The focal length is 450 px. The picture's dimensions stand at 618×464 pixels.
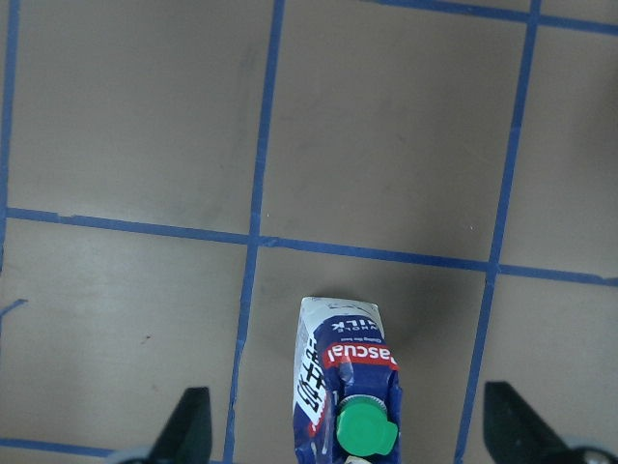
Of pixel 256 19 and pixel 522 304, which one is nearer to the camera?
pixel 256 19

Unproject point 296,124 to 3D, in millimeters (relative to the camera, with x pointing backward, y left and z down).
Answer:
(-422, 13, -101)

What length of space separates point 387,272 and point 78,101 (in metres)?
0.33

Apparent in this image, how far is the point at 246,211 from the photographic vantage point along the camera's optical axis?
17.01 inches

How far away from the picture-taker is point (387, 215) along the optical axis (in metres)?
0.43

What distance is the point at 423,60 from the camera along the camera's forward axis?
41.6 cm

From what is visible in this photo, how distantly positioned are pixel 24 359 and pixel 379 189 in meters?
0.39

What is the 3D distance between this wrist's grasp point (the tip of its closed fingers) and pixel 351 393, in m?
0.12

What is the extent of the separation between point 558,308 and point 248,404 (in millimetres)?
325

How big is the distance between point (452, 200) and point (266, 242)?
183 mm

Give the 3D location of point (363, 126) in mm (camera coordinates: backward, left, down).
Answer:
(-423, -49, -100)

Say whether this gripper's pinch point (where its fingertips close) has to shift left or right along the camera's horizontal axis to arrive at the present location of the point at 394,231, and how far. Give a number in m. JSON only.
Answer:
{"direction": "right", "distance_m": 0.069}

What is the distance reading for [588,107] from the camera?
0.42 meters

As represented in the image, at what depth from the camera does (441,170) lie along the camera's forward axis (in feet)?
1.41

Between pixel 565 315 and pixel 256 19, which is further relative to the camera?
pixel 565 315

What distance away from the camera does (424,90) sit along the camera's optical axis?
0.42 metres

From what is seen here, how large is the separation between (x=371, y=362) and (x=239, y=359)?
210 millimetres

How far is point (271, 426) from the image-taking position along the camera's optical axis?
459mm

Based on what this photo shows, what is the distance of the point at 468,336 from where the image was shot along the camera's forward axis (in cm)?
44.8

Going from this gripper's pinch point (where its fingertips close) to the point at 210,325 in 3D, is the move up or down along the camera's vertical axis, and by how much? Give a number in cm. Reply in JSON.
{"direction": "down", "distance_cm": 3.5}

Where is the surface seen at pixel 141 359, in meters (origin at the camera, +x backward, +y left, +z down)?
(-0.449, 0.170, 0.127)

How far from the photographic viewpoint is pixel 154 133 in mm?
423

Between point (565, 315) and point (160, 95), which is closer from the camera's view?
point (160, 95)

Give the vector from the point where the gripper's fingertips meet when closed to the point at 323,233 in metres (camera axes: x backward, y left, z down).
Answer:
(-0.275, -0.001, -0.056)

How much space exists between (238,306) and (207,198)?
11.0 cm
